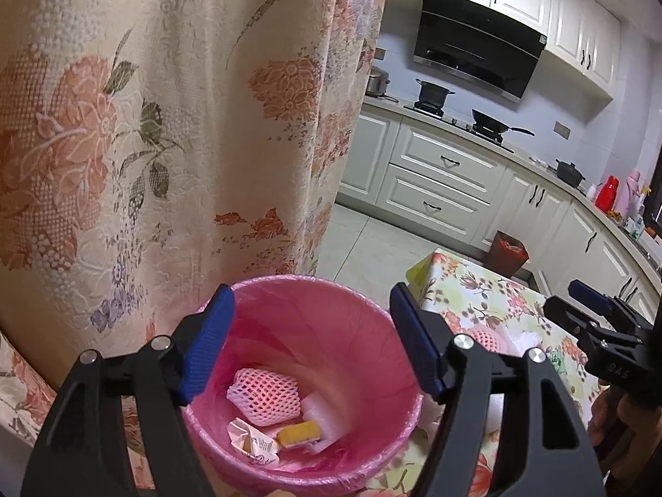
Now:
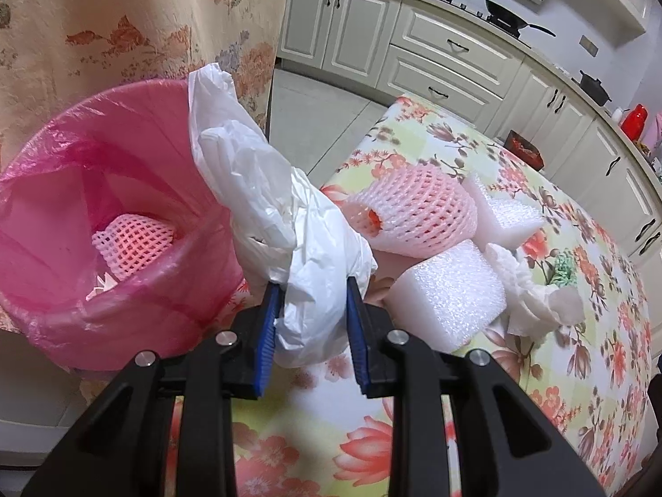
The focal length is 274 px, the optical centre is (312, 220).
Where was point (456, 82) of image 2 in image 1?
[448, 195]
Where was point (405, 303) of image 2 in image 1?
hidden
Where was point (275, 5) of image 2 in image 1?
[339, 168]
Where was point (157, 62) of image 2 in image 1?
[288, 248]
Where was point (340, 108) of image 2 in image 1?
[344, 227]
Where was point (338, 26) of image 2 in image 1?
hidden
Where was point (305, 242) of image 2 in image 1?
hidden
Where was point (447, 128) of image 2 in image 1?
[471, 276]
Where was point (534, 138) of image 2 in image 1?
[518, 233]
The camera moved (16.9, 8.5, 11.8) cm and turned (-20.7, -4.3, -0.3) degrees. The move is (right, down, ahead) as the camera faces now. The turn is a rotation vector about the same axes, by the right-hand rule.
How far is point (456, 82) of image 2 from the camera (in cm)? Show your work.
Match in image 1: (448, 195)
Lens distortion: too large to triangulate
Estimated depth ≈ 126.8 cm
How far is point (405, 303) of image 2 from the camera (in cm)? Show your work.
Match in image 1: hidden, so can't triangulate
Estimated depth ≈ 16.5 cm
